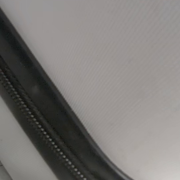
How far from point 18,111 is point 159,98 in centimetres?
6.6

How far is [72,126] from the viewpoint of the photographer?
8.9 centimetres

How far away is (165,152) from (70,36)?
50mm

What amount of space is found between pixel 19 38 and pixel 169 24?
0.192 ft

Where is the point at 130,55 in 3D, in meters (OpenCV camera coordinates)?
(0.012, -0.009, 0.071)

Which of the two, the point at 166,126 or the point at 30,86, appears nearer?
the point at 166,126

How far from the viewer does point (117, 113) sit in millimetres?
80

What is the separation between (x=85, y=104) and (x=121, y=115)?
0.048ft

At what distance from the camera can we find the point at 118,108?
0.260 ft

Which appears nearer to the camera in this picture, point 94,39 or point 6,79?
point 94,39

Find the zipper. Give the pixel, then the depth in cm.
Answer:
(4, 78), 10.2 cm

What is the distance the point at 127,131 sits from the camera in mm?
81

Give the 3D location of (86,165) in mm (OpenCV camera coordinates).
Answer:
(-2, 29, 91)

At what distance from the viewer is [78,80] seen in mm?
84

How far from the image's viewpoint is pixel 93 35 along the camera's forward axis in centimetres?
7.6

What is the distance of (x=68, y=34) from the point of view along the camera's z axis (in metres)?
0.081

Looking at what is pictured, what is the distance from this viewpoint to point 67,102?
0.090 m
